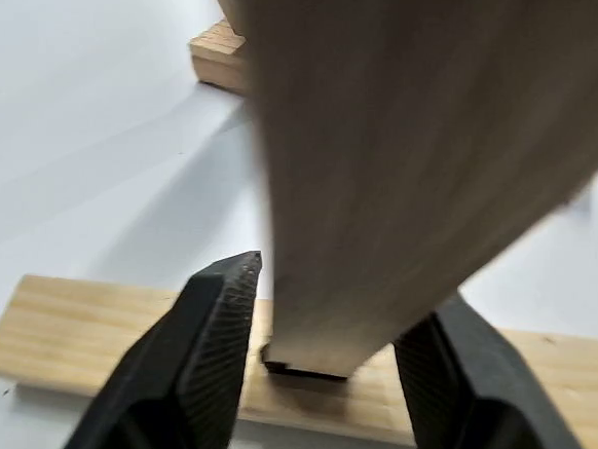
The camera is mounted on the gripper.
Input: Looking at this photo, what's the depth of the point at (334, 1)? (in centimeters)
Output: Roughly 2.8 centimeters
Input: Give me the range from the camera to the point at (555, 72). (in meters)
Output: Roughly 0.026 meters
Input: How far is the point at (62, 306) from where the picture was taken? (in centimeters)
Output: Roughly 12.0 centimeters
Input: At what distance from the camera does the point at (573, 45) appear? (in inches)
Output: Roughly 1.0 inches
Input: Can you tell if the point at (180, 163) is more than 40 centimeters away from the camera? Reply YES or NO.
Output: NO
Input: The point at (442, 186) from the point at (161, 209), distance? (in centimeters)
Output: Roughly 16.5 centimeters
